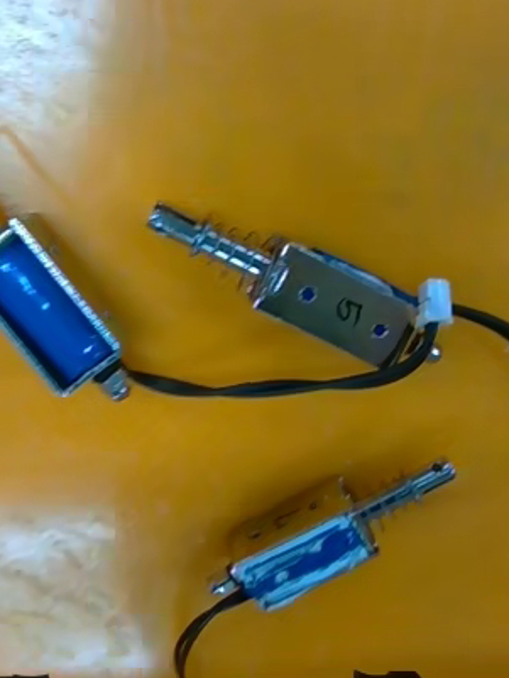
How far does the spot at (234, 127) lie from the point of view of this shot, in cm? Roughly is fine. The camera sees the spot at (234, 127) at a depth of 13cm.
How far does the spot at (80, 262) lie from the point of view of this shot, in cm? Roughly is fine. The camera sees the spot at (80, 262) at a depth of 13cm.
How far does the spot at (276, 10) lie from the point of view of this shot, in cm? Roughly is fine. The camera sees the spot at (276, 10) at a depth of 12cm.
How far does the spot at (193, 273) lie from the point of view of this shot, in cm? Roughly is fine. The camera sees the spot at (193, 273) at a depth of 13cm.
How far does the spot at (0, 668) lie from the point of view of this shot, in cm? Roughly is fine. The camera sees the spot at (0, 668) at a depth of 16cm.
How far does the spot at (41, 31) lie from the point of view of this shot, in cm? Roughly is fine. The camera sees the spot at (41, 31) at a depth of 12cm.
